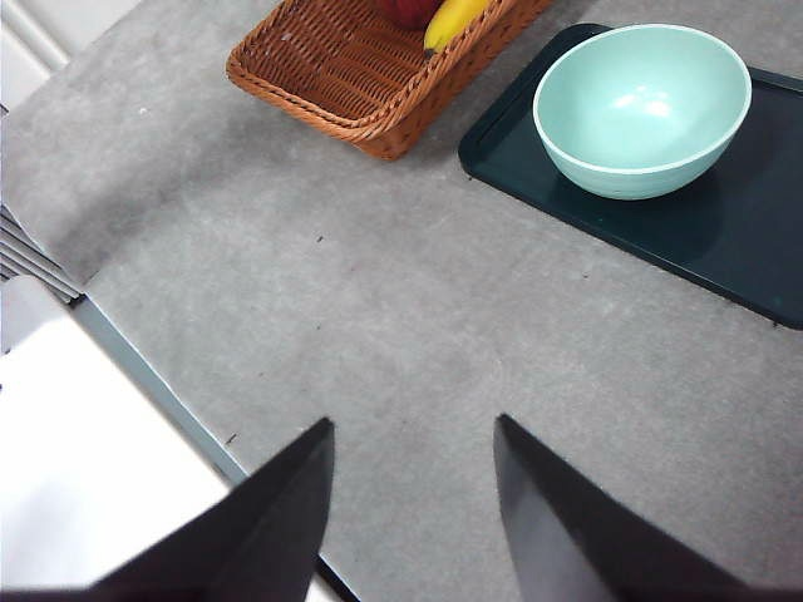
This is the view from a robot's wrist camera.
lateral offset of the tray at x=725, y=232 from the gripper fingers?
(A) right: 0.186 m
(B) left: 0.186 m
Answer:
(A) right: 0.186 m
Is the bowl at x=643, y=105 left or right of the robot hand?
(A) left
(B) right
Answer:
(B) right
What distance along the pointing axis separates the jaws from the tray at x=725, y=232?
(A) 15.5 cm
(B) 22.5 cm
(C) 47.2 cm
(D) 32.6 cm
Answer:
(B) 22.5 cm
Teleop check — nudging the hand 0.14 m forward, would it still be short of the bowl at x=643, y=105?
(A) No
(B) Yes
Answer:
(B) Yes
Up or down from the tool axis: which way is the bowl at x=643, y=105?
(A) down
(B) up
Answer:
(B) up
